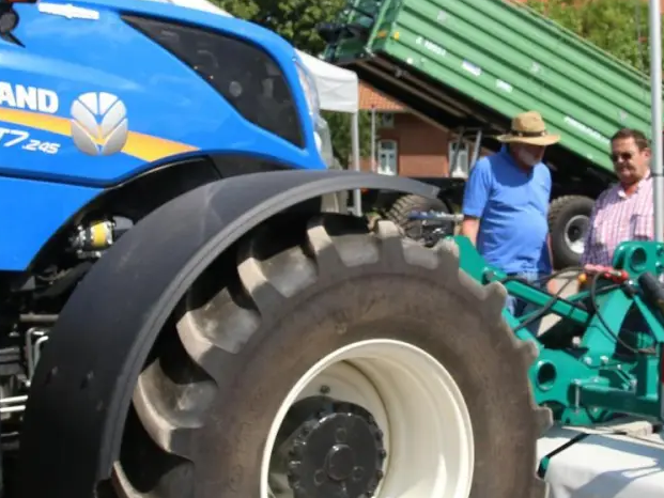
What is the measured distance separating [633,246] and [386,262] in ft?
6.81

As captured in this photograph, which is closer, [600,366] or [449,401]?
[449,401]

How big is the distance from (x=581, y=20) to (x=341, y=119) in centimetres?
575

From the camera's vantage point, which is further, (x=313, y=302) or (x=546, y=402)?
(x=546, y=402)

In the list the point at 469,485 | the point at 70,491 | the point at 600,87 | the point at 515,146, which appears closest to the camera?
the point at 70,491

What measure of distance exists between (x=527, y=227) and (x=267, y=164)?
7.24ft

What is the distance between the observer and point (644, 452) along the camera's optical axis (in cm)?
478

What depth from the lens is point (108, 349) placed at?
308 centimetres

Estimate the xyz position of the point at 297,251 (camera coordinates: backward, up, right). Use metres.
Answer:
(-3.35, -0.01, -0.08)

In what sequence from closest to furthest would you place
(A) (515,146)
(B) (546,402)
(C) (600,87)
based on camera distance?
1. (B) (546,402)
2. (A) (515,146)
3. (C) (600,87)

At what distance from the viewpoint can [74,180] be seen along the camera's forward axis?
4.02 meters

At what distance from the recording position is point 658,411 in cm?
465

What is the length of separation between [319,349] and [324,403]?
250 millimetres

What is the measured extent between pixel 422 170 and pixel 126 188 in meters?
30.9

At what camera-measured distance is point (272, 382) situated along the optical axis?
3215mm

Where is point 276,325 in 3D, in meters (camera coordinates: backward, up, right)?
(-3.21, -0.18, -0.13)

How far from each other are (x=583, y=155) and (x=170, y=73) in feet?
39.0

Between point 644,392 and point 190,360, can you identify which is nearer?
point 190,360

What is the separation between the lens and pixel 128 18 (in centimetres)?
433

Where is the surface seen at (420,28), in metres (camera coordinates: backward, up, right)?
(-14.79, 2.45, 0.98)

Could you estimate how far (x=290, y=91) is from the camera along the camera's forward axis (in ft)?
15.3

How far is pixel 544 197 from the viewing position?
21.3 feet

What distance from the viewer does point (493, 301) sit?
3659 mm
